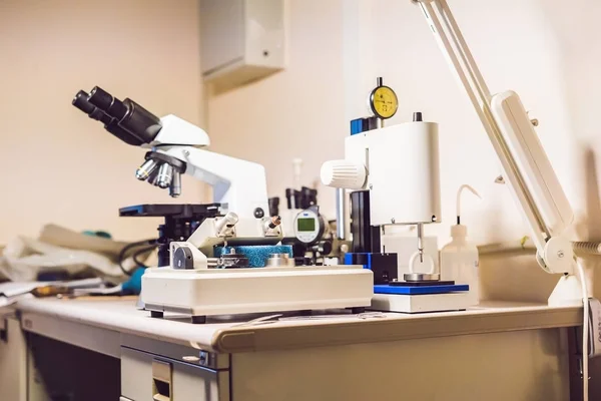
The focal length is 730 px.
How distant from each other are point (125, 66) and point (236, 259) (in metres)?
1.70

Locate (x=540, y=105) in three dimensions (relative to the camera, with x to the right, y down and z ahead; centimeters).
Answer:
(51, -20, 155)

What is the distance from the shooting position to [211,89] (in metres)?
2.84

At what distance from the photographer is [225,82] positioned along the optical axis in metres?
2.76

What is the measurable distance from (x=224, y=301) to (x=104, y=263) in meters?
1.24

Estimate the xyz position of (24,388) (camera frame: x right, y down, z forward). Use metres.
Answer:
(-0.69, 0.47, 1.83)

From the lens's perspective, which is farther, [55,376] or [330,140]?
[330,140]

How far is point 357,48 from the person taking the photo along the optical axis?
2.06m

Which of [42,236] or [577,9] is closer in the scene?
[577,9]

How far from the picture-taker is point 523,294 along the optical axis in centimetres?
158

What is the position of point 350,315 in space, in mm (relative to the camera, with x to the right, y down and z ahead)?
(80, 184, 1170)

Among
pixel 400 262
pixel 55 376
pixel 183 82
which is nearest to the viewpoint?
pixel 400 262

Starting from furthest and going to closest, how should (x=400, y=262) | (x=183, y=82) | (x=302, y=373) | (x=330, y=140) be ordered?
(x=183, y=82) → (x=330, y=140) → (x=400, y=262) → (x=302, y=373)

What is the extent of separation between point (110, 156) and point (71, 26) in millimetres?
482

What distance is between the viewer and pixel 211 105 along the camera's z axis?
2.83 m

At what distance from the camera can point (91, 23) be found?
264cm

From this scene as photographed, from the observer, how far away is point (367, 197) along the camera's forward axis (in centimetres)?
138

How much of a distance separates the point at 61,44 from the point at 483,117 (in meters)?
1.78

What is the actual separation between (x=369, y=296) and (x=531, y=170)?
0.36 meters

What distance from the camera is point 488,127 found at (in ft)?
4.26

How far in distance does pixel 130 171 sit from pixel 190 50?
1.77 ft

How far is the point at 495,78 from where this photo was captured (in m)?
1.66

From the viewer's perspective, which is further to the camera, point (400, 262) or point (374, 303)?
point (400, 262)
